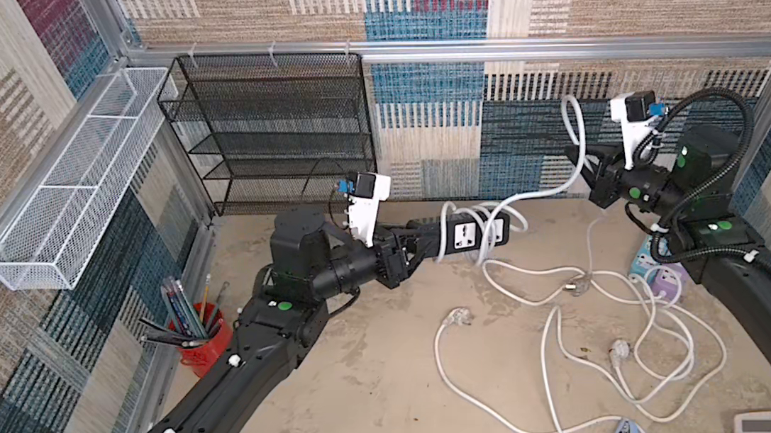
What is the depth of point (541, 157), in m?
1.190
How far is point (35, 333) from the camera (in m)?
0.749
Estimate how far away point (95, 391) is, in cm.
86.7
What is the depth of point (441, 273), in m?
1.118
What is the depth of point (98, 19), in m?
0.882
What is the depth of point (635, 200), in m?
0.707
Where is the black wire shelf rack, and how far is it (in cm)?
(241, 115), 108.3 cm
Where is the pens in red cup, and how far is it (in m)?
(188, 328), 0.919 m
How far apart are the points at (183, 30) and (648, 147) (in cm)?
79.6
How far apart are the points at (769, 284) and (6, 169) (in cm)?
92.9
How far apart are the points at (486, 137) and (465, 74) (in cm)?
15.5
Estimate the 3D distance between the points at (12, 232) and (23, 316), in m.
0.130
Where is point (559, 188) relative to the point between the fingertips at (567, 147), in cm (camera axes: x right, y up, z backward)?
-2.4, -6.7, 6.0
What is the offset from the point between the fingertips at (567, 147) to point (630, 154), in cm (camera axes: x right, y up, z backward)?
5.9, -2.7, 9.0
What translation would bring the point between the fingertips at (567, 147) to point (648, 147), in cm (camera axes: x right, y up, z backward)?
8.0, -1.9, 9.7
